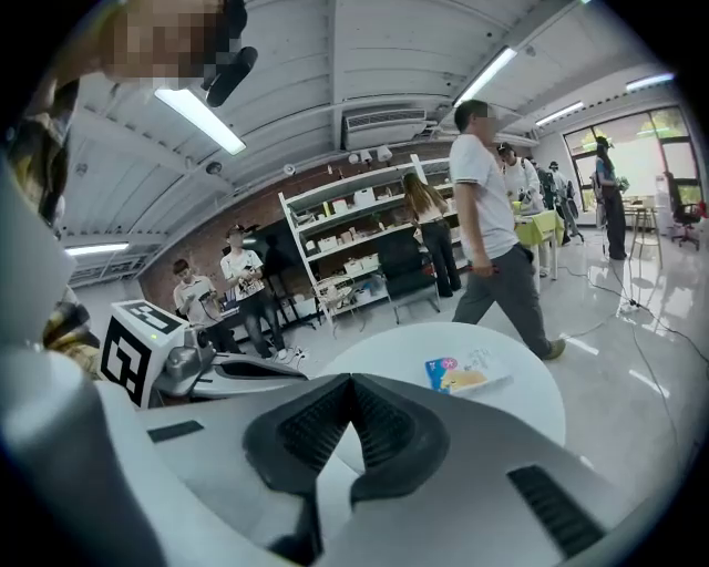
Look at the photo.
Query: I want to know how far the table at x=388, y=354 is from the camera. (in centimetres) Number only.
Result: 41
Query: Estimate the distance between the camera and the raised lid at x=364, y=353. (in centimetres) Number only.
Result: No raised lid in this image.
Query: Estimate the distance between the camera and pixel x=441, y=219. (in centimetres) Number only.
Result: 172
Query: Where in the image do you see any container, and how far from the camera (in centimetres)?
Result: x=463, y=374, 24 centimetres
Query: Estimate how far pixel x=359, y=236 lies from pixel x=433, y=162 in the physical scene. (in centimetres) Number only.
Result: 169
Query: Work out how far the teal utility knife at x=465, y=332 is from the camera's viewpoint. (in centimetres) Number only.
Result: Not found.
